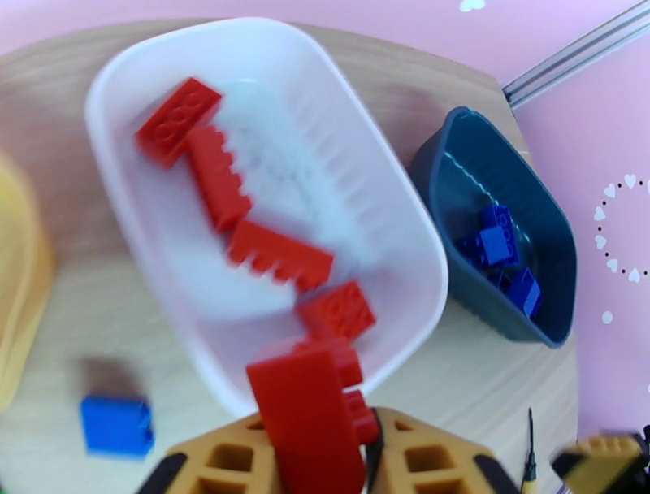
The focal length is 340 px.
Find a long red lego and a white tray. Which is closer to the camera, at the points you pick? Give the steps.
Long red lego: pixel (292, 257), depth: about 20.3 cm
White tray: pixel (326, 180), depth: about 25.8 cm
Comparison: 20.3 < 25.8
Answer: long red lego
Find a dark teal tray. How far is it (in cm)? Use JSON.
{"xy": [465, 171], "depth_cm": 33.9}
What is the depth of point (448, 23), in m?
0.324
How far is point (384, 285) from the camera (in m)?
0.254
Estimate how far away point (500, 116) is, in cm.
42.7
